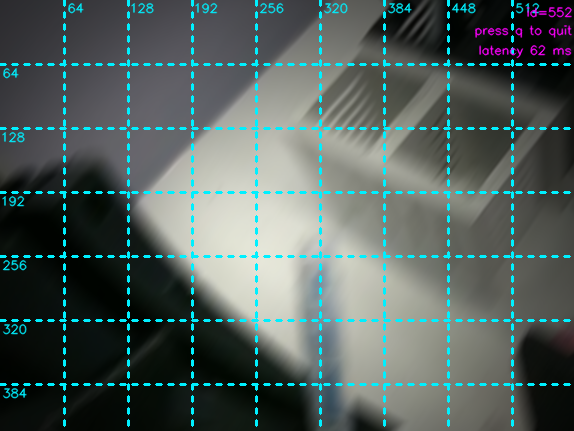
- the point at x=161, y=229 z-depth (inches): 27.2
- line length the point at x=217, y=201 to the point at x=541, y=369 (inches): 22.6
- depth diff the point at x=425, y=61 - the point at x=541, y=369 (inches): 14.5
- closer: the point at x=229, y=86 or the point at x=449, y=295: point at x=449, y=295
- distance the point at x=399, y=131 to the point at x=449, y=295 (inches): 5.9
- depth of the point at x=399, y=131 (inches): 18.1
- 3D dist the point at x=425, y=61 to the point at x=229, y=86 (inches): 14.4
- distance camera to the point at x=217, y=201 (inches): 26.9
